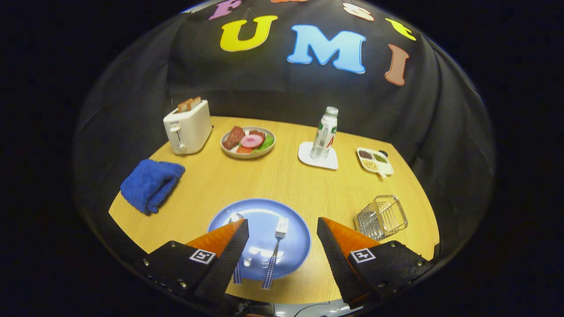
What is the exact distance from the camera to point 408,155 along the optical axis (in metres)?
0.67

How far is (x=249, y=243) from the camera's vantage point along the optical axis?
0.774 feet

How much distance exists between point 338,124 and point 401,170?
401 millimetres

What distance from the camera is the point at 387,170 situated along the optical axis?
46.1 centimetres

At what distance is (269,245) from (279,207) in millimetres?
100

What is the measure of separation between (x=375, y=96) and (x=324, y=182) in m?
0.53

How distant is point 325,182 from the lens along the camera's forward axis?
406 millimetres

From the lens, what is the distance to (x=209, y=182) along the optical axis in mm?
362

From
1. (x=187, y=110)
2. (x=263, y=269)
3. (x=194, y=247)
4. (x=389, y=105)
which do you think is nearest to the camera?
(x=194, y=247)

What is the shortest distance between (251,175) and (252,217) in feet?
0.50

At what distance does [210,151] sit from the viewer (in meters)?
0.48

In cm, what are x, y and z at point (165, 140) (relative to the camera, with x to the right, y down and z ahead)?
(-79.8, -18.3, 69.5)

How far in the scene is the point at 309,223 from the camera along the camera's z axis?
11.53 inches

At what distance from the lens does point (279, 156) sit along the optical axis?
19.39 inches

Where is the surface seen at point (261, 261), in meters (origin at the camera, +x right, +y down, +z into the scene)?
(-0.044, 0.205, 0.204)

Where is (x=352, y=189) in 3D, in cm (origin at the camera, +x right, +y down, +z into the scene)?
(19.5, 8.7, 38.7)

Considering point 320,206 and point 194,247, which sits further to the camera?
point 320,206

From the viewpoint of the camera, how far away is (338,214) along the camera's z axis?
31.6 cm

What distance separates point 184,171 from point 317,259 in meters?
0.46

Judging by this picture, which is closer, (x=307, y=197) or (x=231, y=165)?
(x=307, y=197)

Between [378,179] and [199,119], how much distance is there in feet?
2.22

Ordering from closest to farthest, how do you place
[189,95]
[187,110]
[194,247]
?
[194,247], [187,110], [189,95]
